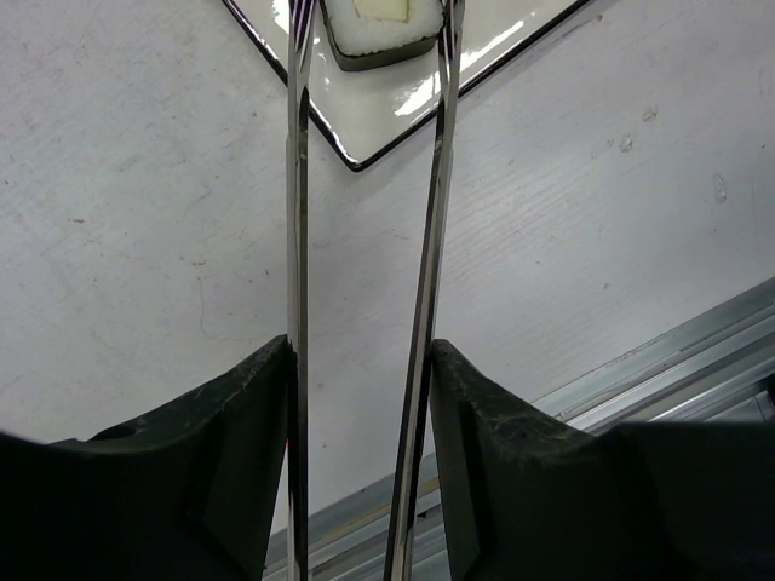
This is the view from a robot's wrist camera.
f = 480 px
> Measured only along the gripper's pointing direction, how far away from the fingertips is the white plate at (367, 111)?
~111 mm.
